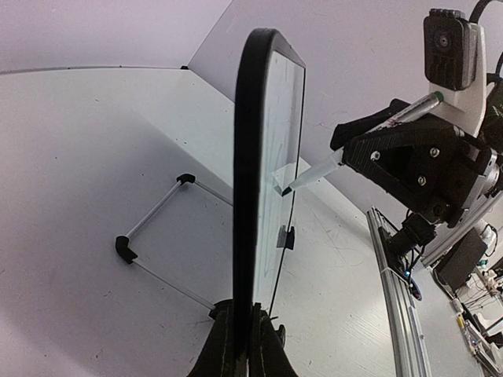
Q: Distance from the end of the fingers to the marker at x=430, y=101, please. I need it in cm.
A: 17.3
